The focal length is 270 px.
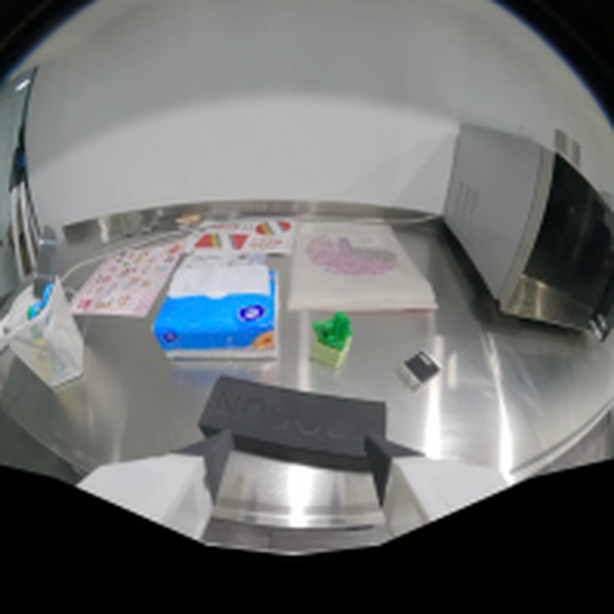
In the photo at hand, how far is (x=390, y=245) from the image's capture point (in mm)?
499

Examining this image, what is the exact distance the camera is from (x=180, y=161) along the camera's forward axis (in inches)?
20.44

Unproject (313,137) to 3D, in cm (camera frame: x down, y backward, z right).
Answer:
(-36.4, -49.5, 1.8)

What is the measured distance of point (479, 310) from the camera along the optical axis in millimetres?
379

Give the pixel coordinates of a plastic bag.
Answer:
[26,337]

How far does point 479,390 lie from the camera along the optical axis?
0.26 metres

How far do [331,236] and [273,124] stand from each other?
27.9 centimetres

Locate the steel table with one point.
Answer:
(535, 414)

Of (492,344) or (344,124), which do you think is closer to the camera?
(492,344)

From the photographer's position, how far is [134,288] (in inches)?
15.20

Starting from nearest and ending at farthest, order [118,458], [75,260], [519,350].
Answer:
1. [118,458]
2. [519,350]
3. [75,260]

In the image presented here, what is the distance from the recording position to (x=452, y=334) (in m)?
0.33

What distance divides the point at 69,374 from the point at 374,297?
1.412 feet

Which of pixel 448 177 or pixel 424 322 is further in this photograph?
pixel 448 177

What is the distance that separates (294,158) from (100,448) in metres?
0.61

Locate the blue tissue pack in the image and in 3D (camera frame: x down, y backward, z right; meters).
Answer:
(217, 310), at (0.003, -0.274, -0.094)

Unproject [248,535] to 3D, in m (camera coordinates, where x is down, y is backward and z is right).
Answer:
(0.804, -0.670, -0.194)

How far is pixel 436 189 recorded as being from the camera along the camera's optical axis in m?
0.55

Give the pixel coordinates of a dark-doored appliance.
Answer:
[541, 229]

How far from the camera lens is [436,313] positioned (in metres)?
0.37

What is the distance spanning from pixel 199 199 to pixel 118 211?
0.26 m

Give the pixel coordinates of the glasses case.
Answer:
(297, 418)
